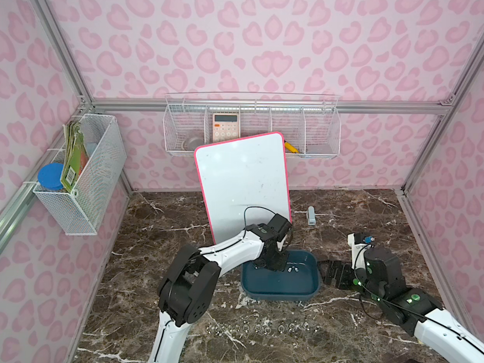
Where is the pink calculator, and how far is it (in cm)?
(225, 126), 96.1 cm
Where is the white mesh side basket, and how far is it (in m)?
(82, 211), 0.742 m
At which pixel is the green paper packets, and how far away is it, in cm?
(80, 161), 74.7 cm
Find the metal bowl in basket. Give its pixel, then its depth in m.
(189, 144), 0.947 m
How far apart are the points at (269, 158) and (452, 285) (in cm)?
76.6
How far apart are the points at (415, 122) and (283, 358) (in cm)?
91.2
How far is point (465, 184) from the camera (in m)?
0.950
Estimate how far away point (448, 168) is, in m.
1.033
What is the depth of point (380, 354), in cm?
81.8
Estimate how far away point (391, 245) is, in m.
1.051
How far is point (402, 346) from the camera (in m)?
0.827
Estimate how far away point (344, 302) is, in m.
0.917
